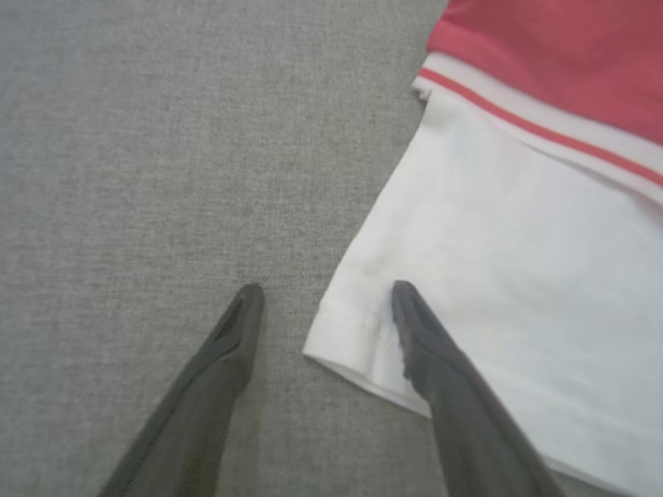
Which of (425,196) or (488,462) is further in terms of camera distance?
(425,196)

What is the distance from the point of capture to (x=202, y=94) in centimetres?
12.3

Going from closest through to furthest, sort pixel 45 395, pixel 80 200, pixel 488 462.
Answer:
pixel 488 462
pixel 45 395
pixel 80 200

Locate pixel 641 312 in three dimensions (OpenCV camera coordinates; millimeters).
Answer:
(88, 18, 94)

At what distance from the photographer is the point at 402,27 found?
0.15 m

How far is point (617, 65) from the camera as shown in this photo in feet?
0.36

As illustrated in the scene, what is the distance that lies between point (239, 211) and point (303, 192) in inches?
0.84

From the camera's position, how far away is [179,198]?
10.6cm

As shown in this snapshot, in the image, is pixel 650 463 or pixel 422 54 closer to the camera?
pixel 650 463

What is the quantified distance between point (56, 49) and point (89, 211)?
7.7 cm

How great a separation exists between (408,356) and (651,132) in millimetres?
103

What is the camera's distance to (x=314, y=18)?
0.15 m

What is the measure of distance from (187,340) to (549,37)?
0.15m

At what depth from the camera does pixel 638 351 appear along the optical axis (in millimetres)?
92

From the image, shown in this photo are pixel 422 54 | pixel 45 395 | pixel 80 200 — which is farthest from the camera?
pixel 422 54

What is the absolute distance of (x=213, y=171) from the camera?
0.11 m

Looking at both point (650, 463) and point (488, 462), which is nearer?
point (488, 462)

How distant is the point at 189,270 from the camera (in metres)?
0.10

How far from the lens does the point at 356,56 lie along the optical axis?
140 millimetres

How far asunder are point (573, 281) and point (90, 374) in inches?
5.38

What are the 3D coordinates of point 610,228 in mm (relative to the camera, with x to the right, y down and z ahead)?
(84, -6, 101)

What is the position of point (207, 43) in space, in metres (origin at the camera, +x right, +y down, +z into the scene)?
(-0.049, -0.081, 0.134)

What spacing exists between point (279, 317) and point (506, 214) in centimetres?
7.6
